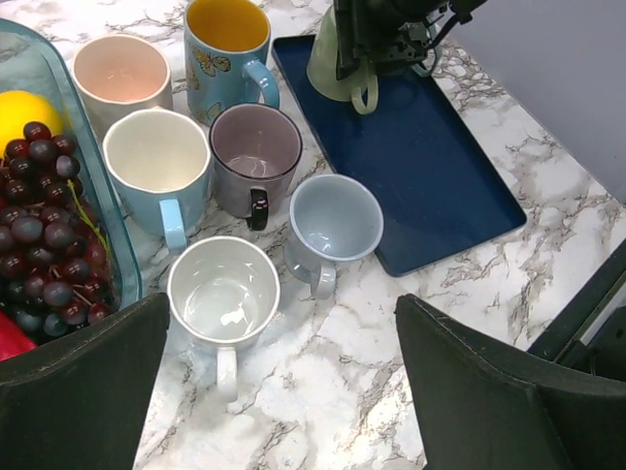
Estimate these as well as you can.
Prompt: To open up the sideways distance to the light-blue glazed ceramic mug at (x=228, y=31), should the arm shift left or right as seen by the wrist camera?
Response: Right

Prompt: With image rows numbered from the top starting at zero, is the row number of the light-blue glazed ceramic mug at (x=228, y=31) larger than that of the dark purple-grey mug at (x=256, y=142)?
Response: No

